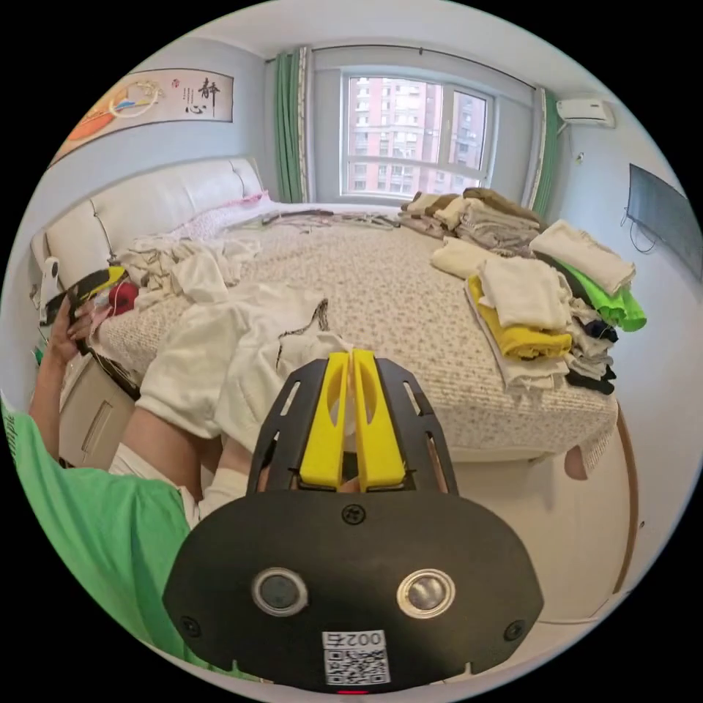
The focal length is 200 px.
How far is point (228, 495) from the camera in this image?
20.9 cm

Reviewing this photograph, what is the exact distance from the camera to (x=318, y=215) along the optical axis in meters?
1.27

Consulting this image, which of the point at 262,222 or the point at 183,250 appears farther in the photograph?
the point at 262,222

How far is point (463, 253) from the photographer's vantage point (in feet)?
2.00

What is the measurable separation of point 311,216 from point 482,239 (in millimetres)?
1135

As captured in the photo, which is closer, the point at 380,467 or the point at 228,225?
the point at 380,467

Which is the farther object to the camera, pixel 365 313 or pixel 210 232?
pixel 210 232

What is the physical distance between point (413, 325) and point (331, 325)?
0.589 ft

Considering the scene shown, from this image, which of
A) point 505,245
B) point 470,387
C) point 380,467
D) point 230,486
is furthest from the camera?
point 505,245

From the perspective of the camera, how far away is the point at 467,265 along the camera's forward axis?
585 mm

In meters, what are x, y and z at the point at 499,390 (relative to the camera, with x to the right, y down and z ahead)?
(0.284, 0.067, 0.339)

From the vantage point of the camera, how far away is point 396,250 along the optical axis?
30.74 inches

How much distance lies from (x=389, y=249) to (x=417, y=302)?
43.0 cm

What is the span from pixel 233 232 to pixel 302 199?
5.262ft

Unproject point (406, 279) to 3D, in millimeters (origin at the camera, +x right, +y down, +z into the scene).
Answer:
(160, -234, 586)

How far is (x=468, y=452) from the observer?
0.44 meters

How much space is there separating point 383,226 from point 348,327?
94.1 cm

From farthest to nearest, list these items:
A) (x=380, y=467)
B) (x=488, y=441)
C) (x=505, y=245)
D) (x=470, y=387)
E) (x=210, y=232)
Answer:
(x=210, y=232) → (x=505, y=245) → (x=488, y=441) → (x=470, y=387) → (x=380, y=467)

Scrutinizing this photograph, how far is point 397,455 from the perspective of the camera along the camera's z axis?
65mm

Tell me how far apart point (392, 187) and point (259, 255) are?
2.54 meters

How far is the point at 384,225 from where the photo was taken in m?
1.05

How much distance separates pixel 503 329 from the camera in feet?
1.15

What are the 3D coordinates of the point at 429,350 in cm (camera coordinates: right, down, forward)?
(14.9, -1.2, 38.8)
